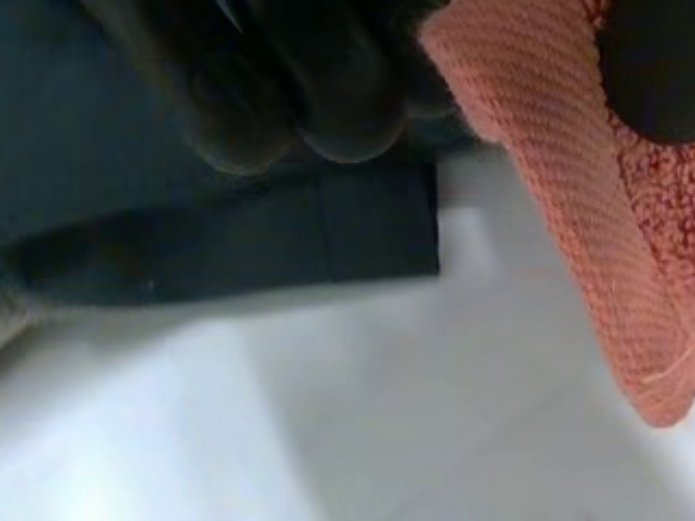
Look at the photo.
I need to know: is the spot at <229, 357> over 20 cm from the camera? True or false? true
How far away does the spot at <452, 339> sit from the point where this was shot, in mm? 250 mm
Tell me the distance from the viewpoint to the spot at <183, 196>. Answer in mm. 255 mm
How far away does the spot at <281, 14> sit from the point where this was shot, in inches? 4.7 in
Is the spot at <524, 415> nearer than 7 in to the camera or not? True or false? false
